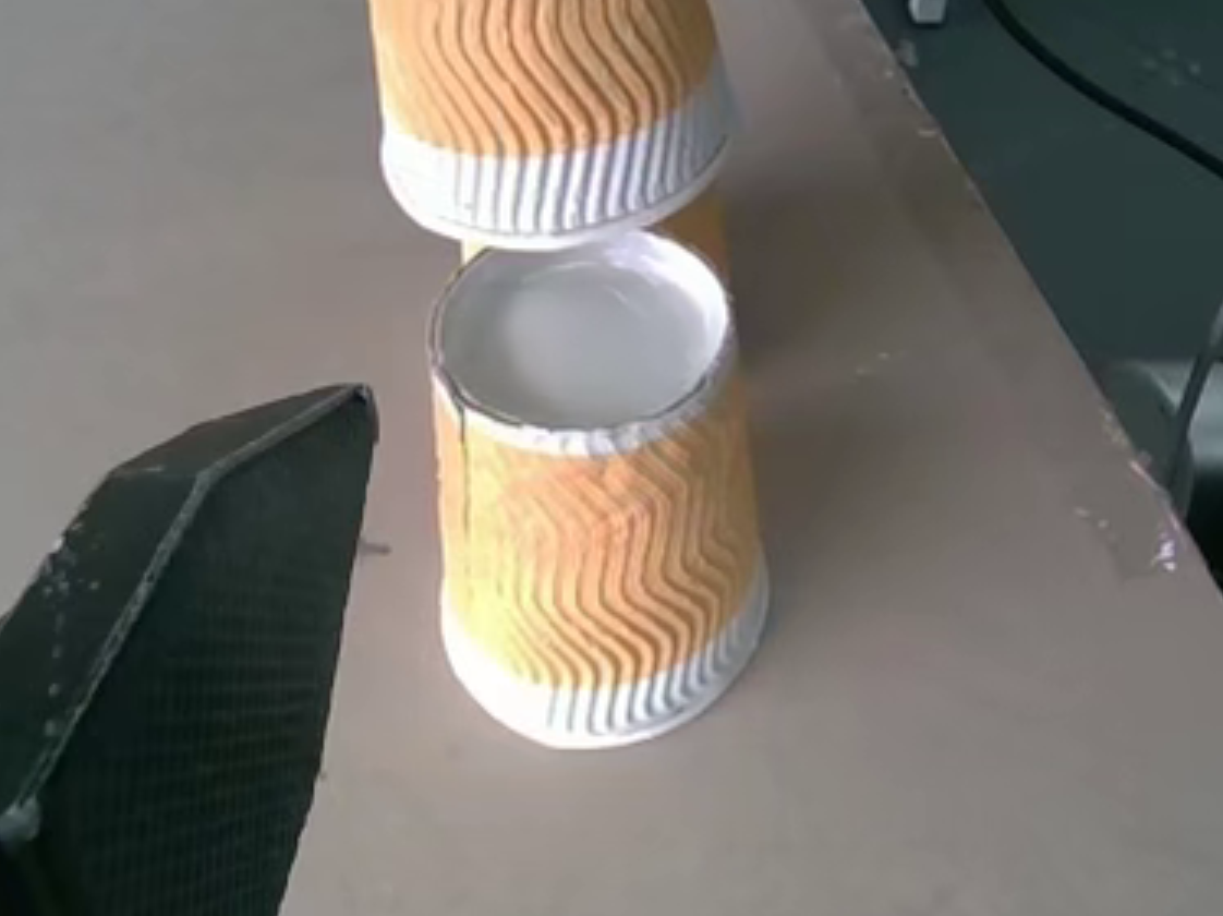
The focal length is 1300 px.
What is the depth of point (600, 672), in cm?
24.6
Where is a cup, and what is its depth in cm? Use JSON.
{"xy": [600, 590], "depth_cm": 23.1}
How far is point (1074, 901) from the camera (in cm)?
23.2
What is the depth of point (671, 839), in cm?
24.1
